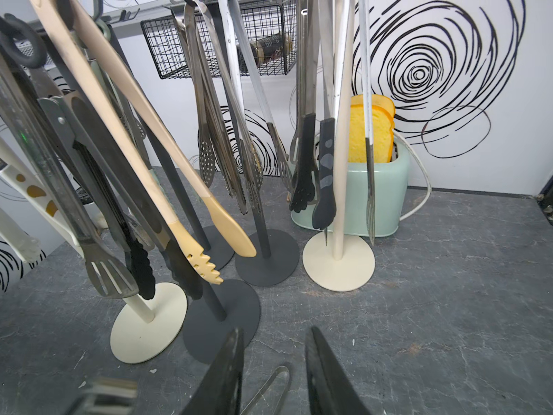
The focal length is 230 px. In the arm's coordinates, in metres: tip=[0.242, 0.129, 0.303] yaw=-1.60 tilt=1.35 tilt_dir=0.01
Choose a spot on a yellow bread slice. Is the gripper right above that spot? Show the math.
Yellow bread slice: pixel (383, 105)
Going straight down, the gripper lands: below the picture
Offset right in the picture ≈ 0.176 m
Offset up in the picture ≈ 0.373 m
Picture right, in the arm's axes = (cos(yaw), sin(yaw)) = (cos(-1.60), sin(-1.60)) = (-0.029, -1.000)
Picture up, in the arm's axes = (-sin(yaw), cos(yaw)) = (1.000, -0.029)
Move = offset right × picture right + offset up × picture up = 0.176 × (-0.029, -1.000) + 0.373 × (1.000, -0.029) = (0.368, -0.187) m
New position = tip + move = (0.242, 0.129) + (0.368, -0.187) = (0.610, -0.058) m
Length of the move = √(0.368² + (-0.187)²) = 0.413 m
Lined up (within 0.02 m)? 0.413 ≥ 0.02, so no
